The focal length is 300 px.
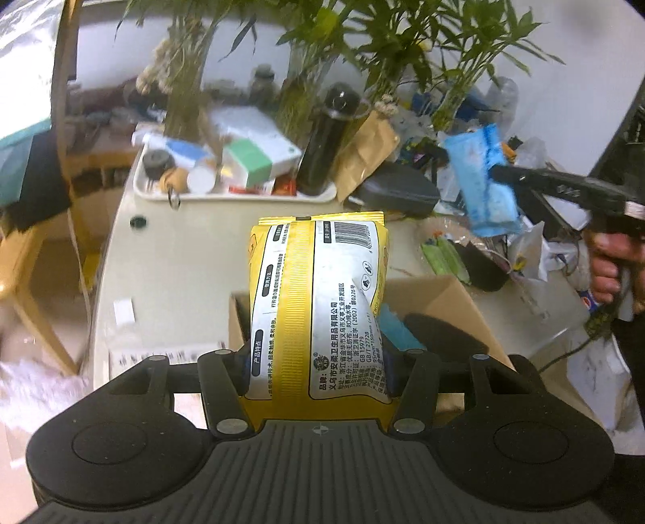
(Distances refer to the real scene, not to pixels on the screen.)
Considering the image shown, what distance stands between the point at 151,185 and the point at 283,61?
761mm

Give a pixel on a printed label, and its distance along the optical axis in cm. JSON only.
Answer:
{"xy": [183, 353], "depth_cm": 33.9}

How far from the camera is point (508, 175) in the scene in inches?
9.92

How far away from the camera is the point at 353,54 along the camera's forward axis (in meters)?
0.469

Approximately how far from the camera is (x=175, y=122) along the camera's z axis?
539mm

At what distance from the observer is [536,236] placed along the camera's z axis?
597 mm

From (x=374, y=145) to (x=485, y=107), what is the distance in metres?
0.933

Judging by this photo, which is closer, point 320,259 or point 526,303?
point 320,259

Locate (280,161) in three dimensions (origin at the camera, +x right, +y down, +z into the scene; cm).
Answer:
(-7.4, -20.1, 53.5)

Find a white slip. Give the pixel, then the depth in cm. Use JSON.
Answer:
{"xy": [123, 311], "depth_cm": 34.2}

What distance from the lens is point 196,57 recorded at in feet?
1.492

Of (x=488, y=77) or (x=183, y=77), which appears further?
(x=488, y=77)

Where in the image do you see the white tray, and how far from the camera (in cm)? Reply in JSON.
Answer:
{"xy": [242, 196], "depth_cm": 54.1}

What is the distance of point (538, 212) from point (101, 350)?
1010mm

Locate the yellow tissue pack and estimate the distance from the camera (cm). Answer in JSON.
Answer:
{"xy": [319, 306], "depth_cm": 12.5}

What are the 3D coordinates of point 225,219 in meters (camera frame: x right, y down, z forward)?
(-0.168, -0.086, 0.511)

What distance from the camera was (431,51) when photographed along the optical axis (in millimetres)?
957

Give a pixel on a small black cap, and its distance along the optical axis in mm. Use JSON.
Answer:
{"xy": [138, 221], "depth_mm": 442}

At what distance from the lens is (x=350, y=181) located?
627 mm

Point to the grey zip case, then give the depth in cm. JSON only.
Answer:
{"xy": [399, 190], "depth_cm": 61.8}

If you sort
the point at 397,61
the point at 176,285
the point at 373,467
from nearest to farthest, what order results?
the point at 373,467 < the point at 176,285 < the point at 397,61

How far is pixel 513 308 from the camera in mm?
618

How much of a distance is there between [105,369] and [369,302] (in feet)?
1.123
